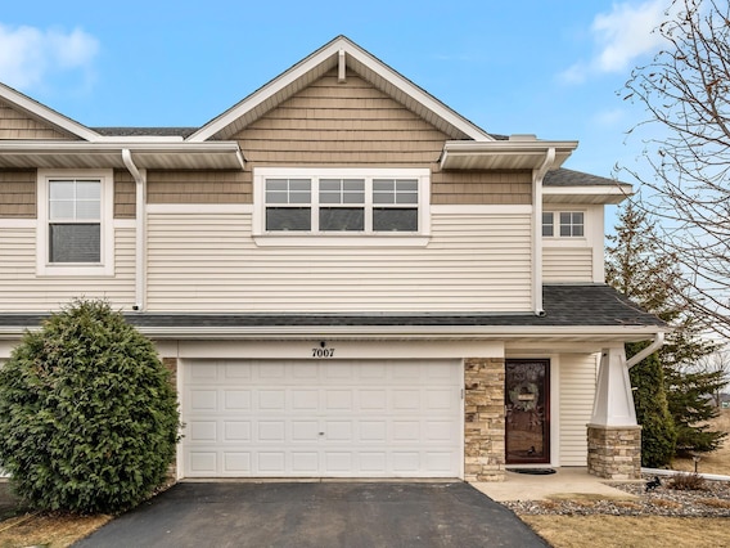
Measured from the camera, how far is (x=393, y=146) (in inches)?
390

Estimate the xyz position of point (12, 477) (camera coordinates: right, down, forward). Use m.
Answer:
(-4.49, 2.59, 6.96)

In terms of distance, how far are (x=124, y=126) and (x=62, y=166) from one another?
4132mm

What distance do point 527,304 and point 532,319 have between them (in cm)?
46

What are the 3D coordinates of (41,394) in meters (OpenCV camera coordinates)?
(-4.11, 1.53, 6.96)

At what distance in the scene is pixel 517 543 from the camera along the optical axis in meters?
6.32

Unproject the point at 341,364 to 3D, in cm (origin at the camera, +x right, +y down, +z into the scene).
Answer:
(-40, 153, 943)

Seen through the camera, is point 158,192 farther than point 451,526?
Yes

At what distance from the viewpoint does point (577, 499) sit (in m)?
8.17

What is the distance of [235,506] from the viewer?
7700 millimetres

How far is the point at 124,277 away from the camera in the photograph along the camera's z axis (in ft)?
31.4

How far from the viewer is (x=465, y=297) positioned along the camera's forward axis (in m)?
9.73

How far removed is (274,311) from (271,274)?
647 millimetres

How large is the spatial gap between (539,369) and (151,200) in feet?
26.1

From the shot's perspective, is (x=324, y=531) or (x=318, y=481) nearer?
(x=324, y=531)

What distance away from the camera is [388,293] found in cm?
967

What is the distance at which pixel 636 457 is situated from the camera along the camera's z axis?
954 centimetres

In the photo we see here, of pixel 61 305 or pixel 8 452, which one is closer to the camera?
pixel 8 452

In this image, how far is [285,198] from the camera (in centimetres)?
973

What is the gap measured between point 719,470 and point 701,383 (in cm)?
334

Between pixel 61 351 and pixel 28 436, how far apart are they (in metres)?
1.09
